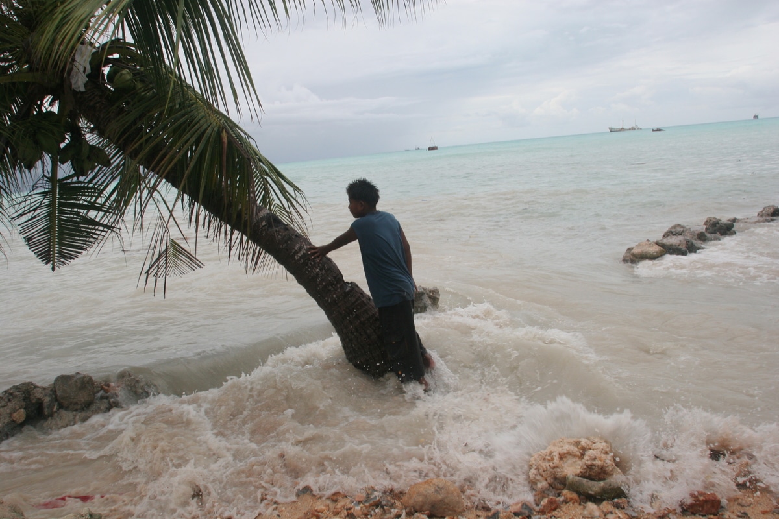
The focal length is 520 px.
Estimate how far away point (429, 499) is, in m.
3.03
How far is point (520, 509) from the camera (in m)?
3.01
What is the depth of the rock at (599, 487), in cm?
302.5
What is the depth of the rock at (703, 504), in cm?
288.3
